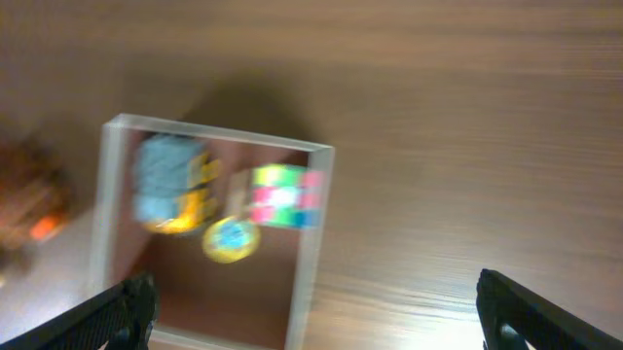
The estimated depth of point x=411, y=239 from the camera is 34.4 cm.
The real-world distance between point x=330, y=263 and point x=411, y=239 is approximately 9.3 cm.
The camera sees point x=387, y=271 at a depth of 34.8 cm.
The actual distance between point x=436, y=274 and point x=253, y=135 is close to 25.3 cm.
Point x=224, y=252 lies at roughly 35.7 cm from the camera.
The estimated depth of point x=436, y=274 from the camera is 34.2 cm.
